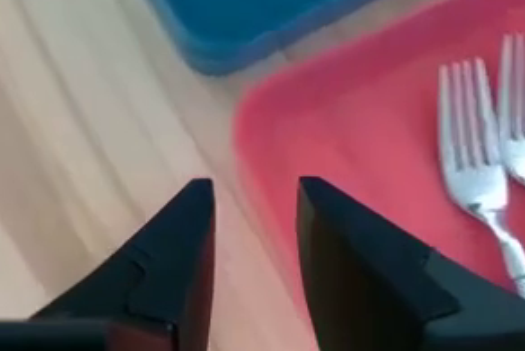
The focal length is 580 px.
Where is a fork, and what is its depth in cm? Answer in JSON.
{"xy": [471, 170], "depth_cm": 24.9}
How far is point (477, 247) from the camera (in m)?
0.245
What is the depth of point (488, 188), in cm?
24.7
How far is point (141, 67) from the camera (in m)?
0.259
